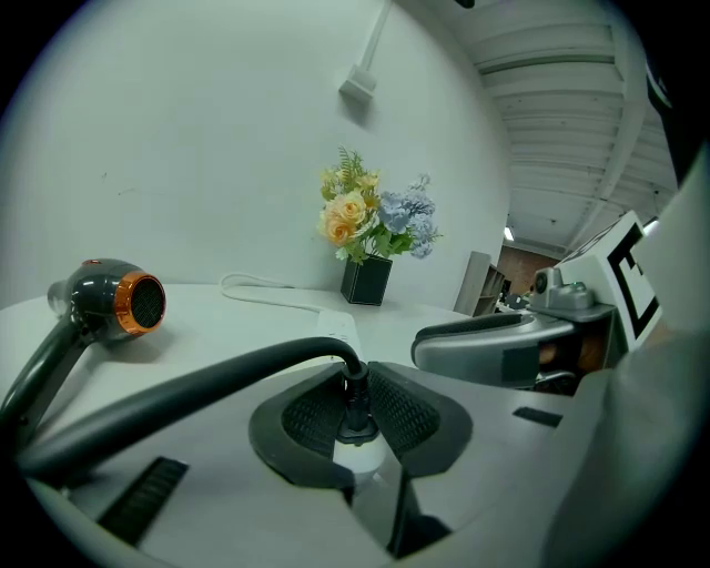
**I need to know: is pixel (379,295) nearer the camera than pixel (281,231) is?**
no

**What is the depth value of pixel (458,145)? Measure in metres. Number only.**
0.62

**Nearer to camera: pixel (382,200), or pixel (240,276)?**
pixel (382,200)

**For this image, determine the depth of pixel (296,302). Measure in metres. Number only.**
0.35

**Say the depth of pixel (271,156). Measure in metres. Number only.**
0.30

